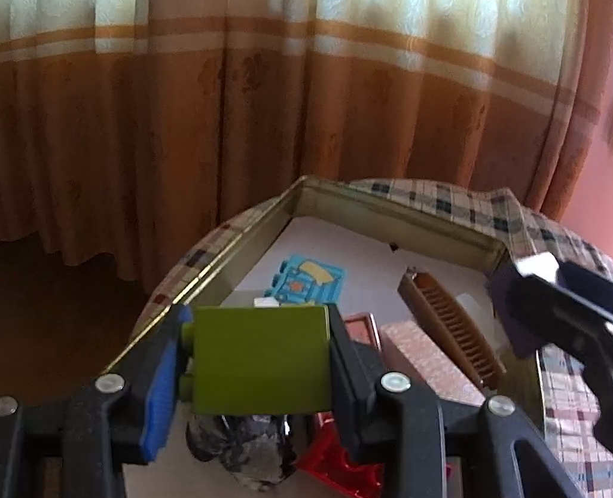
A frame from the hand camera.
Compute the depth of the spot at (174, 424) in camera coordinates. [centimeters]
16

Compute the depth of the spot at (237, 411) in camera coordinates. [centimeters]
9

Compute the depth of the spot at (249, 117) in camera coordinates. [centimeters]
72

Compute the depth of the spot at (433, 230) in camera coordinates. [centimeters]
31

